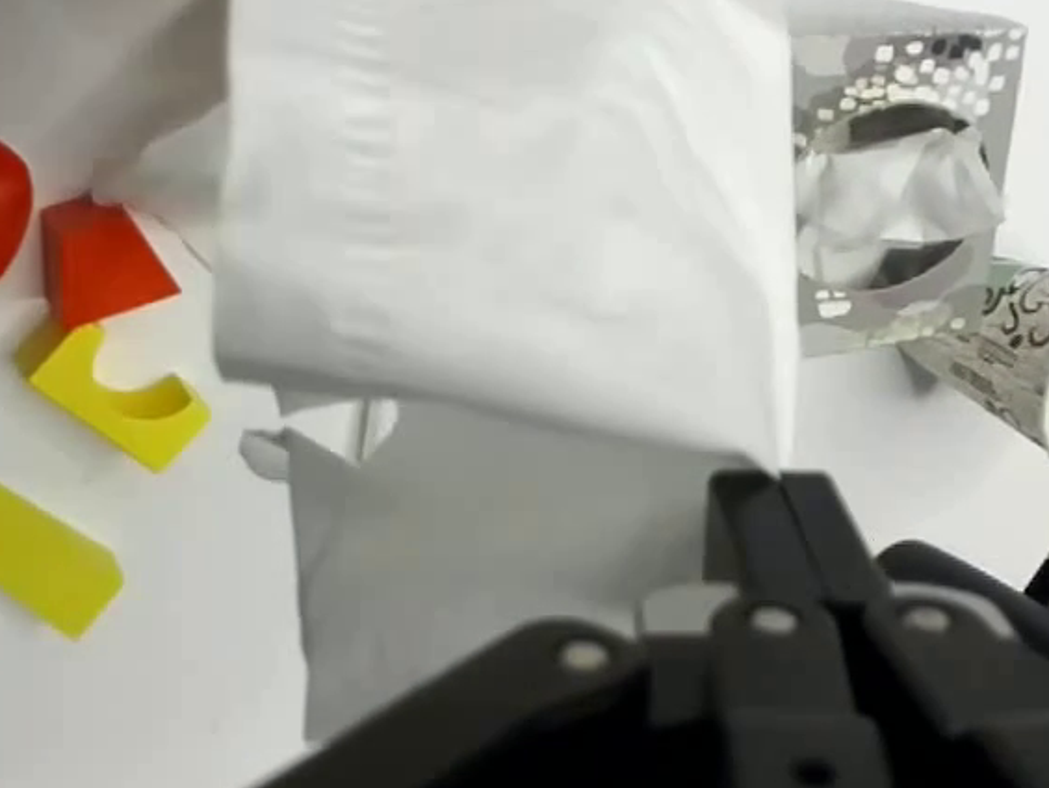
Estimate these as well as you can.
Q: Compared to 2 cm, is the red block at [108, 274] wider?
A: Yes.
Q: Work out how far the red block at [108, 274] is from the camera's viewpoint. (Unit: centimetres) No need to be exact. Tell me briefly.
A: Looks like 45 cm.
